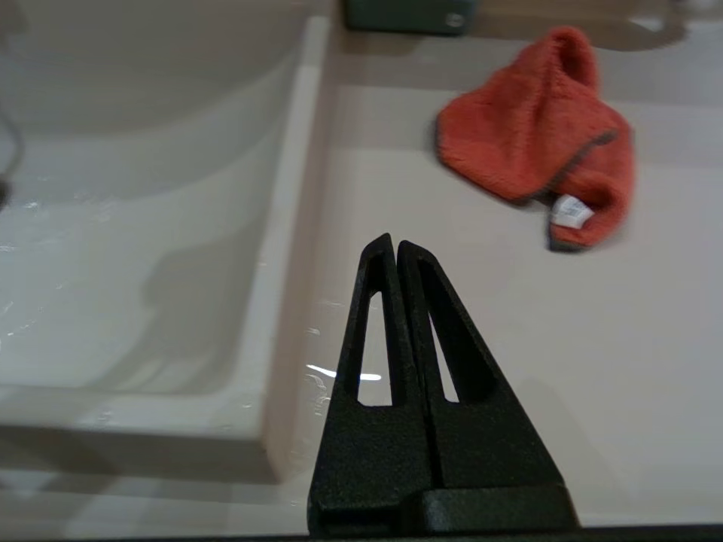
Measured from the camera, the red-orange towel at pixel (536, 143) is 294 mm away.
The distance from the camera to the off-white counter at pixel (634, 361) is 251 mm.
Between point (554, 41) and the sink basin at pixel (108, 248), the more distant from the lens is the sink basin at pixel (108, 248).
Point (32, 205) appears at a camera distance of 378 mm.
Between point (72, 174) and point (43, 282), the more distant from the lens is point (72, 174).
The camera sees point (323, 316) at a depth of 268 mm.
Measured from the camera, point (204, 98) is 381 mm away.
The sink basin at pixel (108, 248) and the red-orange towel at pixel (536, 143) are 295 mm apart.
